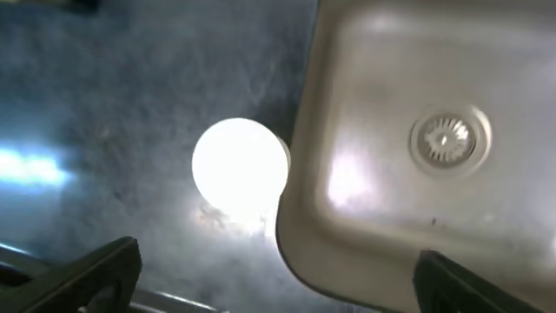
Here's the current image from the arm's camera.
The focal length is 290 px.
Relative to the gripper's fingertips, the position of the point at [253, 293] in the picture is lower.
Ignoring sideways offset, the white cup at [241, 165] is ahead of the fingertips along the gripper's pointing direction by 4.9 inches.
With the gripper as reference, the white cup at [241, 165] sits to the left.
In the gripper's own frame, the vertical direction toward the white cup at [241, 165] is down.
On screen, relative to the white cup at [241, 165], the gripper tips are lower.
